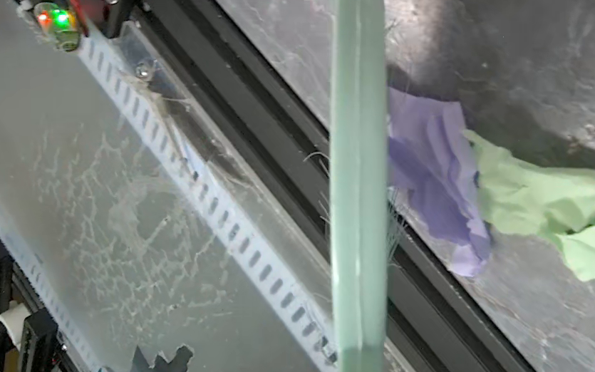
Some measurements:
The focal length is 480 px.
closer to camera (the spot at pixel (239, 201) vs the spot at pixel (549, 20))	spot at pixel (549, 20)
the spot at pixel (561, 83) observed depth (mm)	165
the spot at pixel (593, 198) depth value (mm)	165
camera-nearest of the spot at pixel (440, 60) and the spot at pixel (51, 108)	spot at pixel (440, 60)
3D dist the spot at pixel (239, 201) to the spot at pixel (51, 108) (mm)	227
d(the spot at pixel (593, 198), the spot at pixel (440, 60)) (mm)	78
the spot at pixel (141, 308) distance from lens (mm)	461
